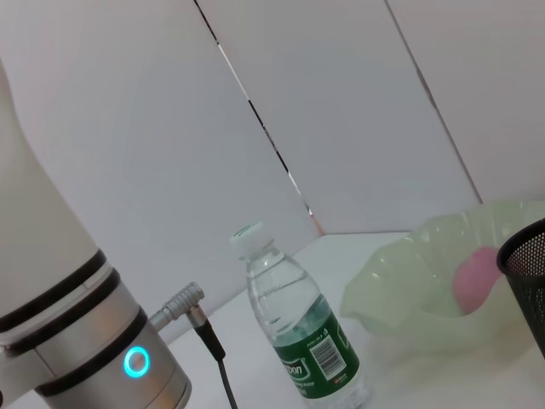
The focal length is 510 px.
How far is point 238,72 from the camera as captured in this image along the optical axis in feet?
2.98

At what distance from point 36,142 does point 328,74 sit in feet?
1.47

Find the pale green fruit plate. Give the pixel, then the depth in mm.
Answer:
(409, 294), 540 mm

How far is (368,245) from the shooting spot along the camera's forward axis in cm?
79.8

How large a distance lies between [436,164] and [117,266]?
0.51 metres

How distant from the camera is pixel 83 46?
81.4 centimetres

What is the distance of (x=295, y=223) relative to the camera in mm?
963

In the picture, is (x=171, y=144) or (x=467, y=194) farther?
(x=171, y=144)

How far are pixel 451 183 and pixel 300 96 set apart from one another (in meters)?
0.28

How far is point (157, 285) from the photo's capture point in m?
0.85

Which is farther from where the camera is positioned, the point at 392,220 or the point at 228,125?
the point at 228,125

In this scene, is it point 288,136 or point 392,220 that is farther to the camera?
point 288,136

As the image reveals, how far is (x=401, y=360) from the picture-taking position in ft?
1.54

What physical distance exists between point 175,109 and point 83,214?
22.9 centimetres

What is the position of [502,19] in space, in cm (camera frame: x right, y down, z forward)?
(20.4, -17.0, 47.4)

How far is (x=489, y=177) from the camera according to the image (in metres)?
0.59

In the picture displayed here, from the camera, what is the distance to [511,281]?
30.6cm

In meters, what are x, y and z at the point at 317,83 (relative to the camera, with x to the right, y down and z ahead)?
(0.056, -0.177, 0.746)

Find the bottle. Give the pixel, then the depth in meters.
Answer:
(294, 332), 0.416 meters

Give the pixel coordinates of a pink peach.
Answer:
[475, 278]

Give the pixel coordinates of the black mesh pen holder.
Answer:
(525, 273)
